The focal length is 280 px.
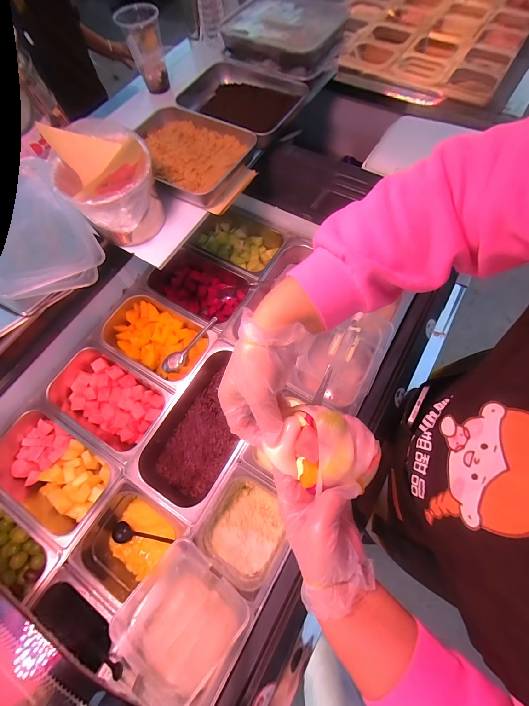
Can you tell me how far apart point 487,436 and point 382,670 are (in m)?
0.211

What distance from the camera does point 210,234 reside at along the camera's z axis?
80.2cm

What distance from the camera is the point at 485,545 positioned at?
21.3 centimetres

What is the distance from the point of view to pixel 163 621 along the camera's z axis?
45.3 centimetres

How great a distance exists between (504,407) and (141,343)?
671 millimetres

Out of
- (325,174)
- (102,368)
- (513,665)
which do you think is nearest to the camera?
(513,665)

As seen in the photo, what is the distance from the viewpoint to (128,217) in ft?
1.507

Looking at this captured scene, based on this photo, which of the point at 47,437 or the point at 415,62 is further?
the point at 415,62

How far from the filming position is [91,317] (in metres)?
0.677

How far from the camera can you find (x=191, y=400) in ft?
2.128

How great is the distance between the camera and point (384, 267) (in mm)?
255

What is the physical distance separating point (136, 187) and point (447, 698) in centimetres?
65.4

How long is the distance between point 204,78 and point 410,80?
889mm

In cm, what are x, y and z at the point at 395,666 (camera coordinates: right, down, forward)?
(10.8, 25.8, 23.2)

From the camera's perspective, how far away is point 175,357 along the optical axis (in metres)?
0.666

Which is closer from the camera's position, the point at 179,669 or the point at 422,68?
the point at 179,669

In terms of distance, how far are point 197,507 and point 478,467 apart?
0.450m

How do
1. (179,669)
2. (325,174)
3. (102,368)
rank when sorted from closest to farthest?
(179,669) < (325,174) < (102,368)

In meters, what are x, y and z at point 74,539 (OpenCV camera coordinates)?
(-0.340, 0.334, 0.505)

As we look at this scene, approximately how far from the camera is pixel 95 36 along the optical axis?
3.261ft

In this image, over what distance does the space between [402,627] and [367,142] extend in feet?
3.401

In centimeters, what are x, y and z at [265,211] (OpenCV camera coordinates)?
(0.2, -36.6, 72.9)

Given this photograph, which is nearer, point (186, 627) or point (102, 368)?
point (186, 627)
